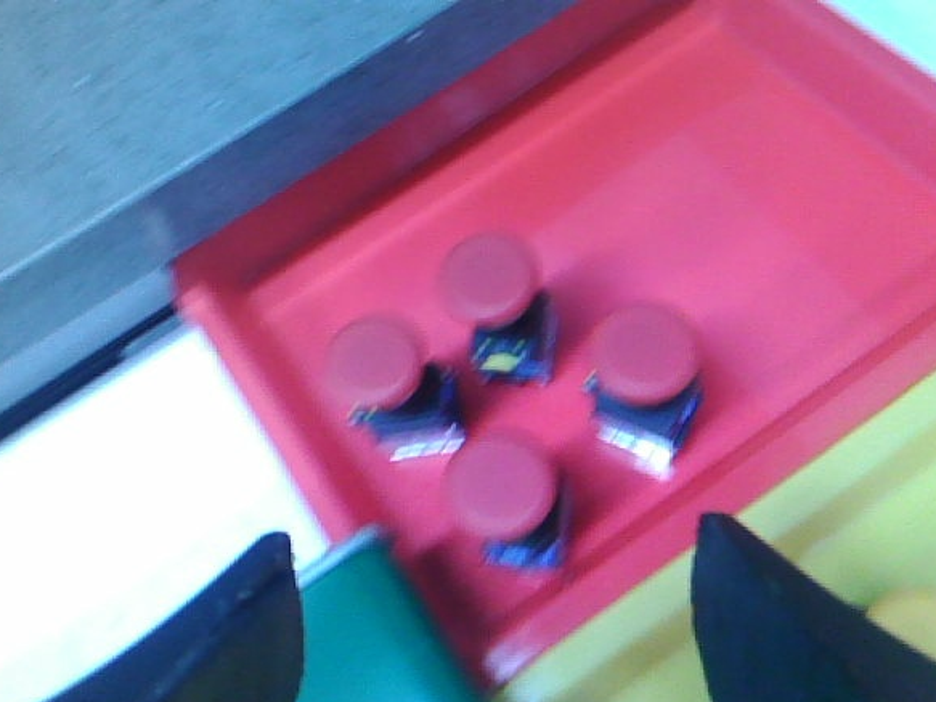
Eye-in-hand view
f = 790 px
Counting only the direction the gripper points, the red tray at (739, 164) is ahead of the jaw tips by 11 inches.
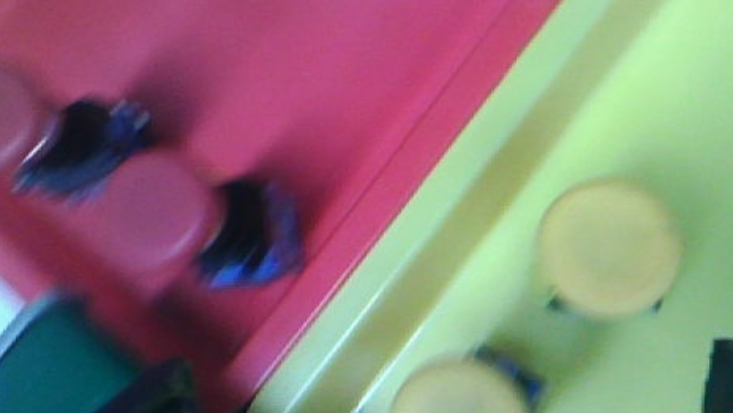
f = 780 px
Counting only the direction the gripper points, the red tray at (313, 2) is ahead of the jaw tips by 9 inches.
